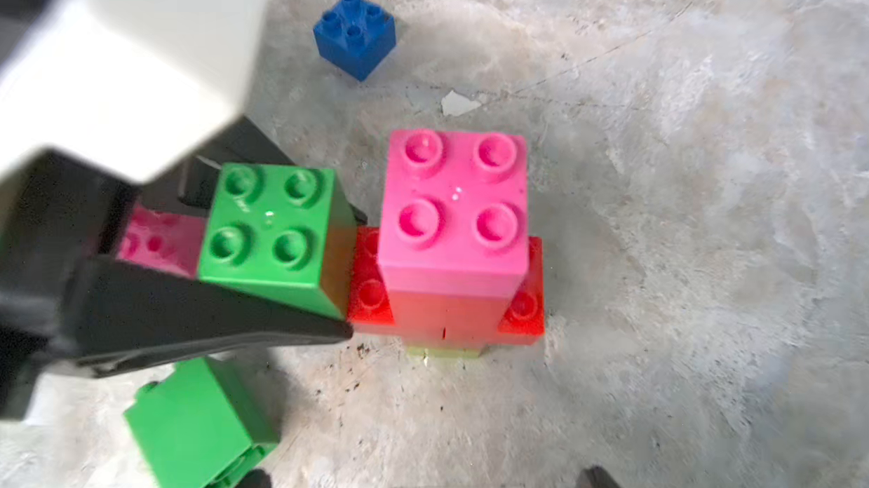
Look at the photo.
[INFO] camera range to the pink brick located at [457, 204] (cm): 10.9
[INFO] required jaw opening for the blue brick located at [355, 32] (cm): 3.8
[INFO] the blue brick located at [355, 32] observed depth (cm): 24.9
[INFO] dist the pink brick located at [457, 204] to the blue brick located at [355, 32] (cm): 17.2
